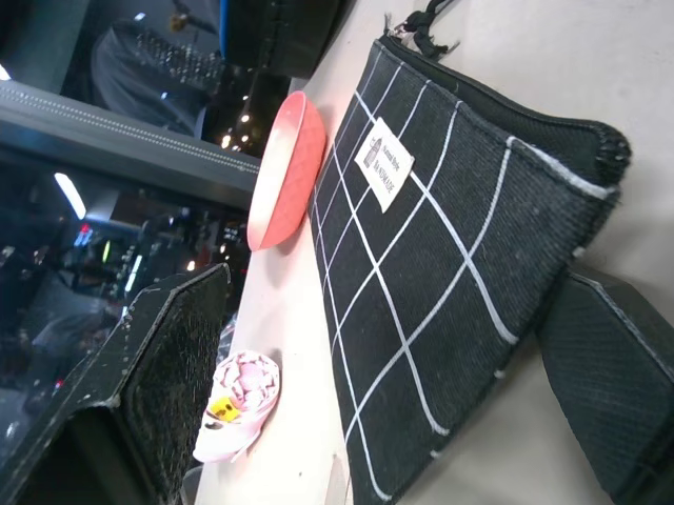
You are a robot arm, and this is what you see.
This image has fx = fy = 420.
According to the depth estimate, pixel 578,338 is 0.074 m from the camera.
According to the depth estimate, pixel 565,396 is 0.077 m from the camera.
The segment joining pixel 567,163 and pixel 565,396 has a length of 0.044 m.
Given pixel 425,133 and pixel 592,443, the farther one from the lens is pixel 425,133.
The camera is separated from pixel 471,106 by 0.120 m.
